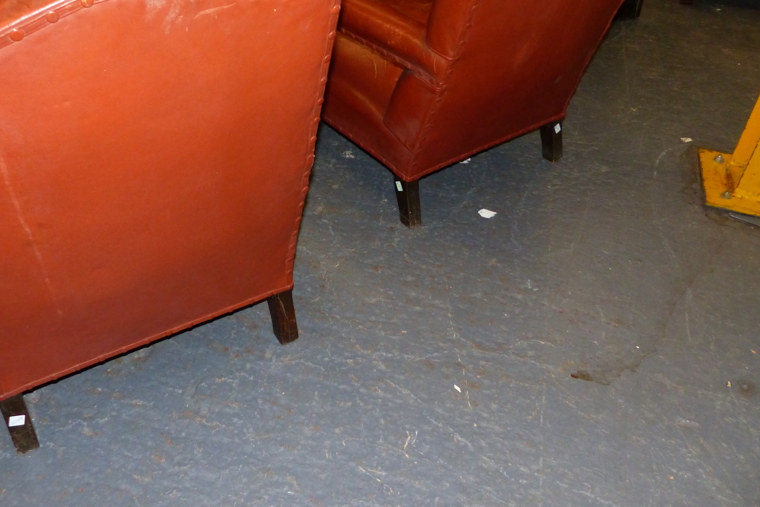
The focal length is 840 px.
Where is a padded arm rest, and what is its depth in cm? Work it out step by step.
Location: (389, 33)
Edge pixels: (341, 0), (442, 71)
Size in the image = √((442 − 341)² + (71 − 0)²) = 123 px
True size ≈ 30.4 cm
Depth = focal length × true size ÷ size in the image = 840 × 30.4 ÷ 123 = 207.6 cm
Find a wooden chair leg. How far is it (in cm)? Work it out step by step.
Location: (19, 423)
Edge pixels: (9, 396), (29, 450)
Size in the image = √((29 − 9)² + (450 − 396)²) = 58 px
True size ≈ 12.5 cm
Depth = focal length × true size ÷ size in the image = 840 × 12.5 ÷ 58 = 181.0 cm
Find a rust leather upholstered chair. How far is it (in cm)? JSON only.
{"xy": [501, 13], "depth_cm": 188.6}
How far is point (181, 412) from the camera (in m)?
1.95
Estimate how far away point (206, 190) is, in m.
1.64
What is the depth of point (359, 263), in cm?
228.7
